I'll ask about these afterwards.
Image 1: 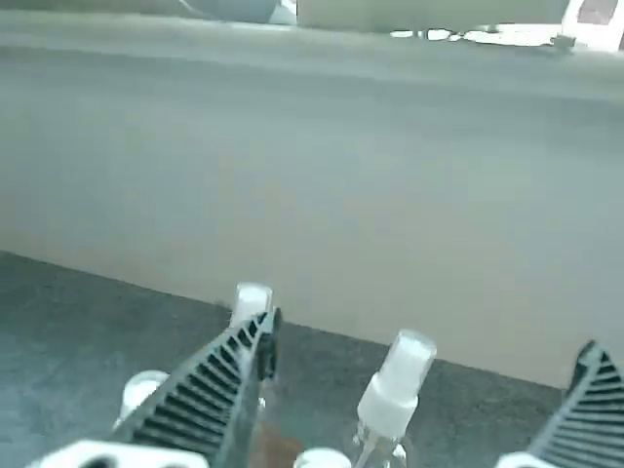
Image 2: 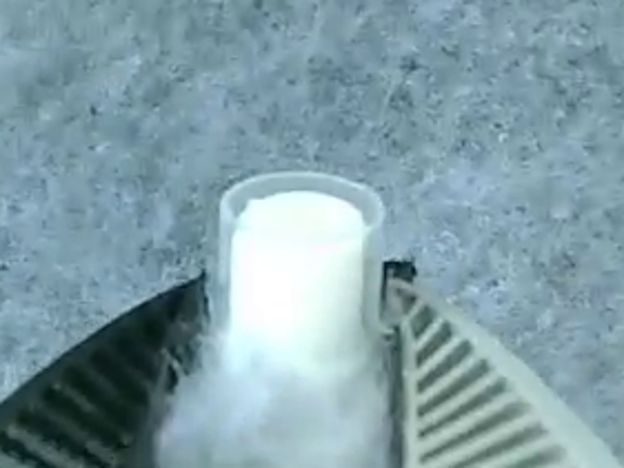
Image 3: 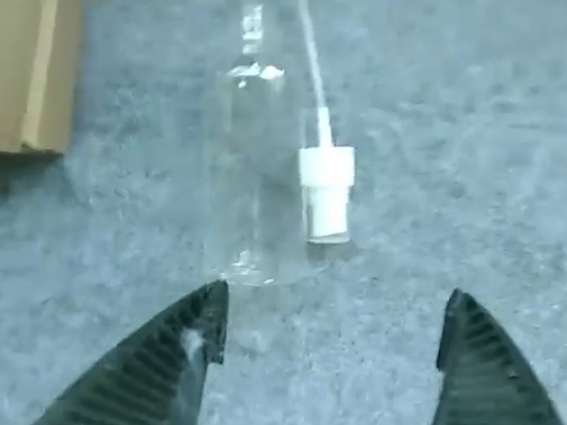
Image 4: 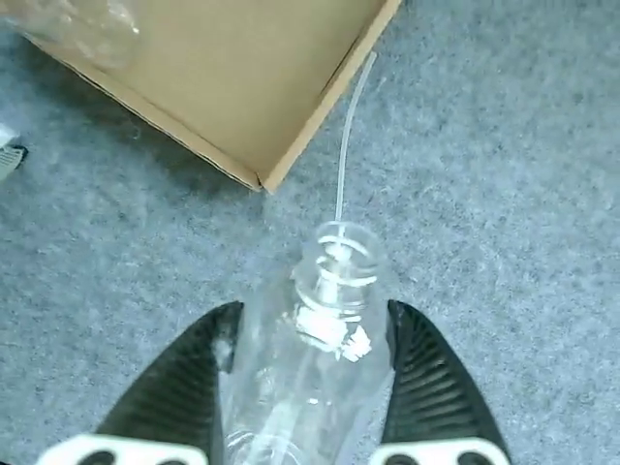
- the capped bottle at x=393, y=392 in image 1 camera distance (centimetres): 18
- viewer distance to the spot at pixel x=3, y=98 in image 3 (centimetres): 21
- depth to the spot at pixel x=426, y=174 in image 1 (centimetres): 36
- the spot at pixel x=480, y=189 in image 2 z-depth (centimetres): 19
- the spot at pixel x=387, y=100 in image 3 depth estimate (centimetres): 23
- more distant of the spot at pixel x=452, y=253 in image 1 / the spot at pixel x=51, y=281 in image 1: spot at pixel x=51, y=281 in image 1
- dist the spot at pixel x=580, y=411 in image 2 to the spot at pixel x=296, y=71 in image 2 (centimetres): 9
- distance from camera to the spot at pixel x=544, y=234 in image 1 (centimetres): 35
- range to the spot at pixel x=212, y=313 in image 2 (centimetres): 13
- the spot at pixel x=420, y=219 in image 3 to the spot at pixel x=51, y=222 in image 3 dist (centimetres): 16
